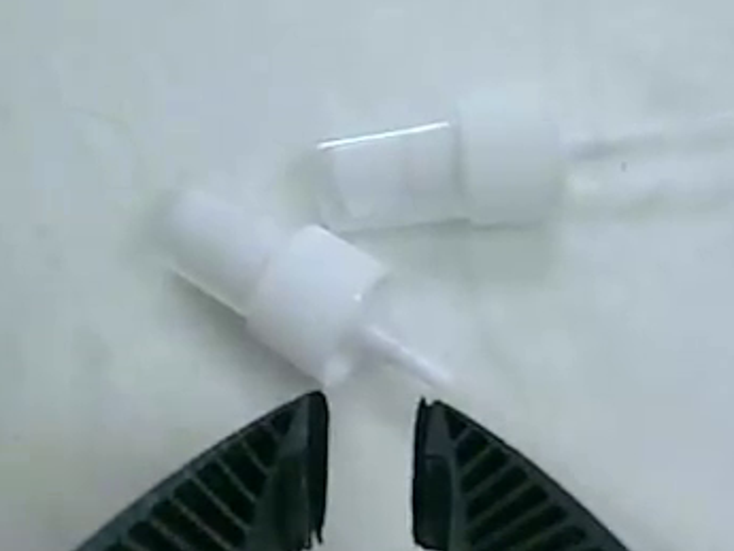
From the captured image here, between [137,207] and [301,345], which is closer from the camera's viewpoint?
[301,345]

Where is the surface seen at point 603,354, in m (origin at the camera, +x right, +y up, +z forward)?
(0.041, -0.014, 0.166)

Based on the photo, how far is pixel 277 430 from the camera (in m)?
0.13

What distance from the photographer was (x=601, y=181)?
6.91 inches

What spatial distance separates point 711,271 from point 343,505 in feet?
0.25

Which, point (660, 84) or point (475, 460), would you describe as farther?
point (660, 84)

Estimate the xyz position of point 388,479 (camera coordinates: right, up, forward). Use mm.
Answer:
(4, -36, 165)

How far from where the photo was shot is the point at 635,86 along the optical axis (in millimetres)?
180

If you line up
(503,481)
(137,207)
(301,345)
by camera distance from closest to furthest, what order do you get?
(503,481), (301,345), (137,207)

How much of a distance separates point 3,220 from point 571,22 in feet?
0.39

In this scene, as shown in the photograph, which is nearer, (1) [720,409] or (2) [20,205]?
(1) [720,409]

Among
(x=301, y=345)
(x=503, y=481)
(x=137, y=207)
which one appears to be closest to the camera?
(x=503, y=481)

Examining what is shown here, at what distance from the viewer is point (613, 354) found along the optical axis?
16.6cm

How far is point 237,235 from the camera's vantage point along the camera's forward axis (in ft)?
0.54

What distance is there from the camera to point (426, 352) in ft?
0.56

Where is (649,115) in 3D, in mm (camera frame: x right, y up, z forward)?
(52, 29, 178)

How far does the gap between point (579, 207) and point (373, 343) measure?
45 millimetres

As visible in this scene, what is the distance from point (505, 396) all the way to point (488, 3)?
7.8cm

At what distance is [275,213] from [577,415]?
2.66 inches

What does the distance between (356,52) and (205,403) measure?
7.5 centimetres

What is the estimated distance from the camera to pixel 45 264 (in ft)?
0.62

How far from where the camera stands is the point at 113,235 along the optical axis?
0.19m

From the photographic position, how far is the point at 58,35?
0.670ft
